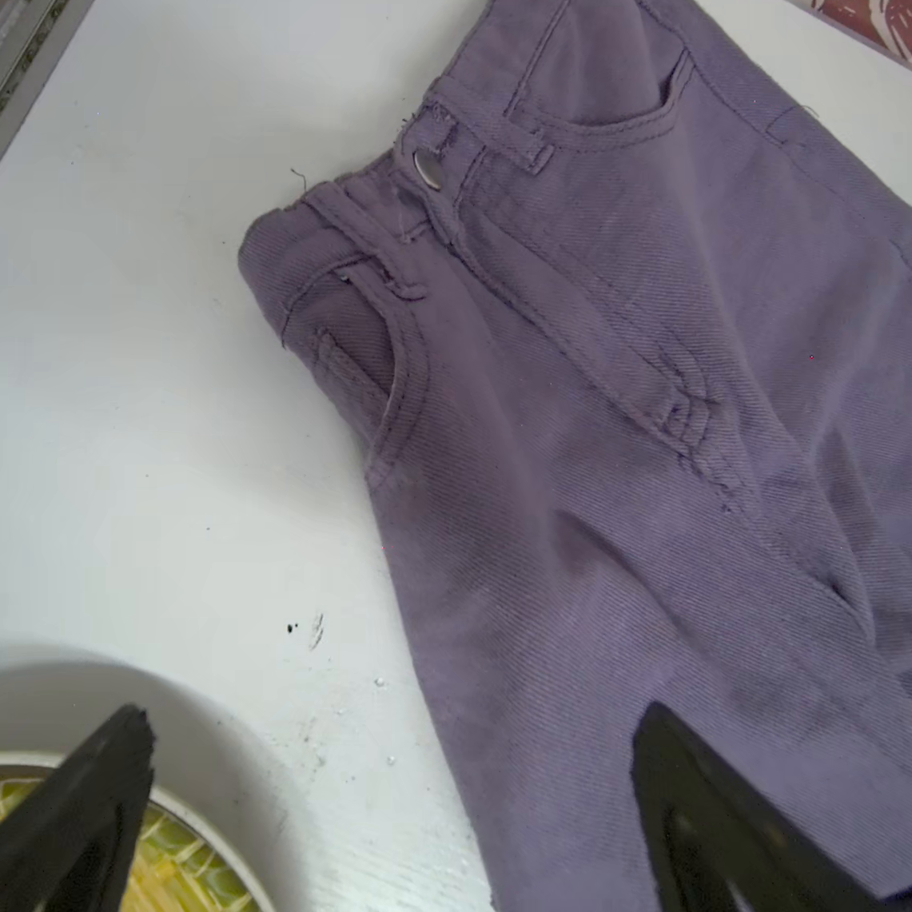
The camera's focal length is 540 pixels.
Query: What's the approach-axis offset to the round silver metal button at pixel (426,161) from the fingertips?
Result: About 6.9 in.
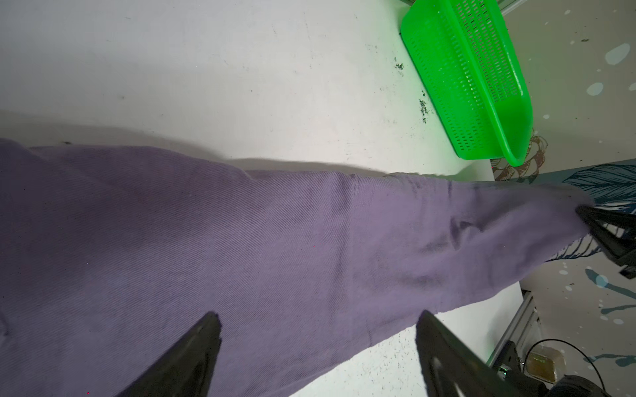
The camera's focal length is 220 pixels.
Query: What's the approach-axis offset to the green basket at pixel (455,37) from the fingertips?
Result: About 14.2 in.
